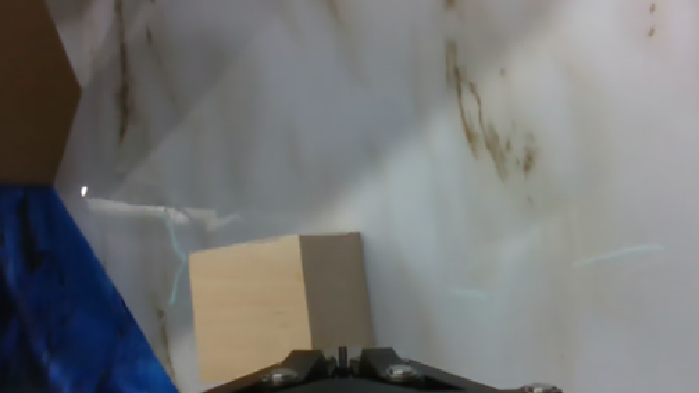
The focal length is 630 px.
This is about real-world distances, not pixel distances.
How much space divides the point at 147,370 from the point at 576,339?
24.0 centimetres

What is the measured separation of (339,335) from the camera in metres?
0.278

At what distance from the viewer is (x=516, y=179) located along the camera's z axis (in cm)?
28.0

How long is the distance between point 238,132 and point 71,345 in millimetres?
156

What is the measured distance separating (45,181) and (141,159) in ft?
0.258

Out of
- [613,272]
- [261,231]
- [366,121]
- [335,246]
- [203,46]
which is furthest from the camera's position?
[203,46]

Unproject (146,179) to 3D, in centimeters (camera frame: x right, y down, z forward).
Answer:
(-12.4, -1.0, 38.4)

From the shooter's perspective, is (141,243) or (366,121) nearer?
(366,121)

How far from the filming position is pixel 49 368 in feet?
1.180

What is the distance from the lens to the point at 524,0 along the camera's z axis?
0.283 meters

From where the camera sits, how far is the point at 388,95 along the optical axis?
0.312 metres

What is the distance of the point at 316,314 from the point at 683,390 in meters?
0.147

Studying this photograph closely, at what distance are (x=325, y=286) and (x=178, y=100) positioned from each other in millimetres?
167

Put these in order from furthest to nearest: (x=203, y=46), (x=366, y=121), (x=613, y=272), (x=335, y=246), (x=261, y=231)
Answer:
(x=203, y=46) → (x=261, y=231) → (x=366, y=121) → (x=335, y=246) → (x=613, y=272)

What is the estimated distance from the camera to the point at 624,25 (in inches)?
10.35

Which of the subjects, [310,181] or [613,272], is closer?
[613,272]

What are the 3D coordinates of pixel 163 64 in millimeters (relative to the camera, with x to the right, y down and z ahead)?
(-113, -80, 382)

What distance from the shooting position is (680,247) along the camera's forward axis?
0.818ft

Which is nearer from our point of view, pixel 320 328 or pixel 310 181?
pixel 320 328

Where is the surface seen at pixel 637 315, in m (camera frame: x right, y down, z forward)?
(0.116, 0.048, 0.255)

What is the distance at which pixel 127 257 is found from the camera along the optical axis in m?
0.387

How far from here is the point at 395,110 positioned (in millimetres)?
310

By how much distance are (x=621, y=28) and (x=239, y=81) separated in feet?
0.653
